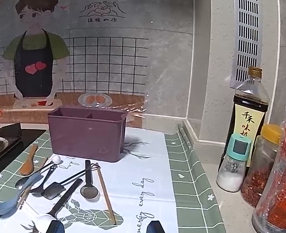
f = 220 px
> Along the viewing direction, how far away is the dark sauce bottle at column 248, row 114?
The depth is 44.3 centimetres.
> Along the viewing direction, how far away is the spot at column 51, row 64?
The depth is 69.9 centimetres.
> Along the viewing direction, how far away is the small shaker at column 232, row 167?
The depth is 42.3 centimetres.
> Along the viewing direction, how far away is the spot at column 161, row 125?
The depth is 73.8 centimetres.
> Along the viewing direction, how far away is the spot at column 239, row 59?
The depth is 49.3 centimetres.
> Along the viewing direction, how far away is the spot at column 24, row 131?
The depth is 64.5 centimetres.
